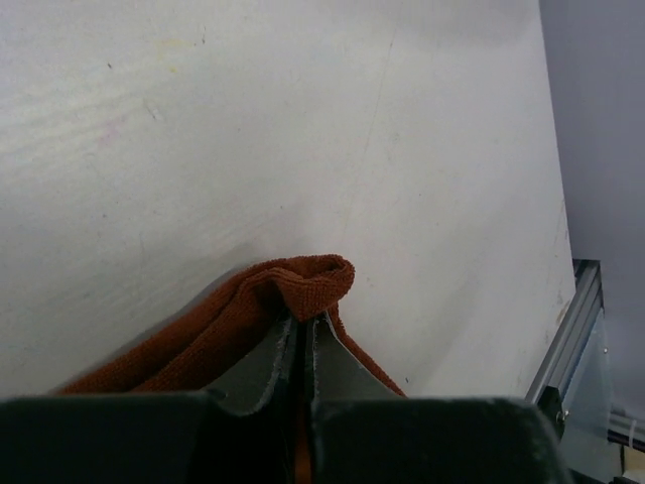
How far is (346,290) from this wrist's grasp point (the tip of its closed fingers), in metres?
0.020

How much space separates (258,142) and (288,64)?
0.127 feet

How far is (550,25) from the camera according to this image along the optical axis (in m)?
0.399

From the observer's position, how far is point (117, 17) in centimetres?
12.3

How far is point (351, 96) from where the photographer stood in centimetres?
19.6

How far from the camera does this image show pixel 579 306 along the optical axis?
1.581 ft

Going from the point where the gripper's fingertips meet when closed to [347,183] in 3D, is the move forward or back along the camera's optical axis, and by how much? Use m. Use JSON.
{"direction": "forward", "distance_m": 0.050}

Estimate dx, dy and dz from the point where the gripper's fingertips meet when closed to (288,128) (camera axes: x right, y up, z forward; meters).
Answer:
(-0.009, 0.075, 0.023)

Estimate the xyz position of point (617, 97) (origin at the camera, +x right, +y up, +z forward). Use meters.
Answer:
(0.295, 0.151, 0.397)

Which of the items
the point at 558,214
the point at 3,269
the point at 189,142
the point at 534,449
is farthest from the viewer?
the point at 558,214

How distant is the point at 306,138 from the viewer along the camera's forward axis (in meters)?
0.179

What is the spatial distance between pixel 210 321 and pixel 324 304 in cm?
4.4

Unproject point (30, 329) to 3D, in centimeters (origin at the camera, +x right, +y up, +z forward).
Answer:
(-8.7, -2.4, 11.3)

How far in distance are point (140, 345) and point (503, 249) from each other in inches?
11.38

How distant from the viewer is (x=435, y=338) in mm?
264

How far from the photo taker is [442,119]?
9.99 inches

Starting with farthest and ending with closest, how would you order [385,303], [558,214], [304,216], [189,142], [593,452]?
[593,452] > [558,214] > [385,303] > [304,216] > [189,142]

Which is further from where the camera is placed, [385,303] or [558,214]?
[558,214]

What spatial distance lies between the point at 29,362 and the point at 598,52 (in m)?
0.502

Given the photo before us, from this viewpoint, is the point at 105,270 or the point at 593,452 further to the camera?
the point at 593,452

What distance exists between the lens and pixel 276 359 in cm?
9.2

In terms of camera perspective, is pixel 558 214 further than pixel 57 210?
Yes

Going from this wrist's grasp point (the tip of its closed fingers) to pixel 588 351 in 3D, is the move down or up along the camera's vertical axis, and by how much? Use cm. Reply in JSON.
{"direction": "down", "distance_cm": 11.4}

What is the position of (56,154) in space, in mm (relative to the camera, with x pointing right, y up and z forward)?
(-81, 27, 115)

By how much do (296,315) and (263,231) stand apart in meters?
0.051

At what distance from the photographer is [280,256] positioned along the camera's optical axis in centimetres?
17.3

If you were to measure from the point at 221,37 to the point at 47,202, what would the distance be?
0.085 meters
